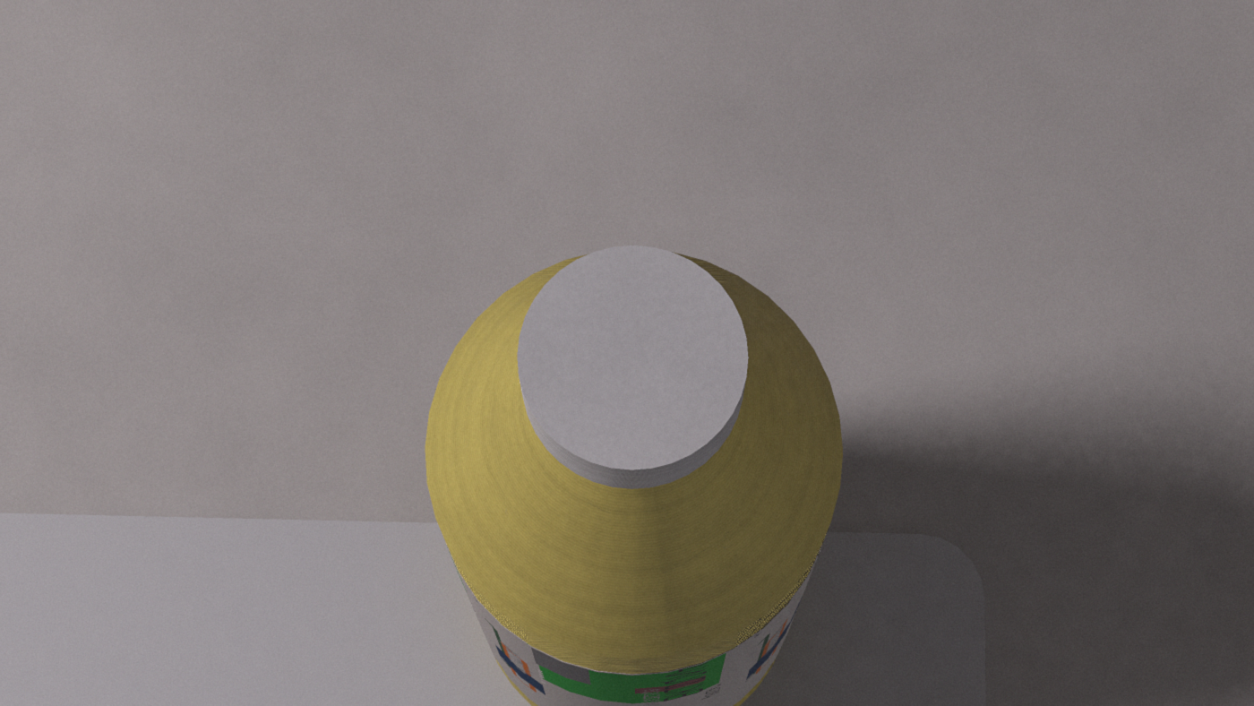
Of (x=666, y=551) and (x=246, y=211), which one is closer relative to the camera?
(x=666, y=551)

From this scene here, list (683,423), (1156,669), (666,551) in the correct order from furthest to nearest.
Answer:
1. (1156,669)
2. (666,551)
3. (683,423)

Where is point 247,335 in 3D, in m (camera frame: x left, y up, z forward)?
(0.078, 0.004, 0.547)

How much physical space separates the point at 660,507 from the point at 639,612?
25mm

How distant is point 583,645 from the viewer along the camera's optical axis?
0.393m

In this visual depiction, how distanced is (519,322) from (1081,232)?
0.657 ft

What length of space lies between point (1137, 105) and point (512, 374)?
228mm

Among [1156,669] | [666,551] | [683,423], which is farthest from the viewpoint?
[1156,669]

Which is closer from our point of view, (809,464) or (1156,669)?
(809,464)

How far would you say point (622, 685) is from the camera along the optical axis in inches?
16.86

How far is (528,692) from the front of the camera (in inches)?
19.63

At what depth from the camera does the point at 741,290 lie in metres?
0.400

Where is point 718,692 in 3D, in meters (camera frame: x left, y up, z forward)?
(-0.016, -0.060, 0.468)

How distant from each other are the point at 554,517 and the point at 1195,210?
0.749 feet

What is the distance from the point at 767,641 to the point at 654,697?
0.021m

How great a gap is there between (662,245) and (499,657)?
0.105 metres

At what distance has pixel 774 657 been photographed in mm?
504

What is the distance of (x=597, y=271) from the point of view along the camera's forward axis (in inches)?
13.63

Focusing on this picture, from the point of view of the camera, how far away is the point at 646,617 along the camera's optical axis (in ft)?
1.265

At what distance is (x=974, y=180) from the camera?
1.819 feet

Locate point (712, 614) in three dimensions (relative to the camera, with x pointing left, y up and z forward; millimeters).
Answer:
(-13, -38, 389)

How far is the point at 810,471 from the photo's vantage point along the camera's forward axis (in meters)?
0.389

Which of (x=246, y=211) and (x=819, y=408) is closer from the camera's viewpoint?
(x=819, y=408)
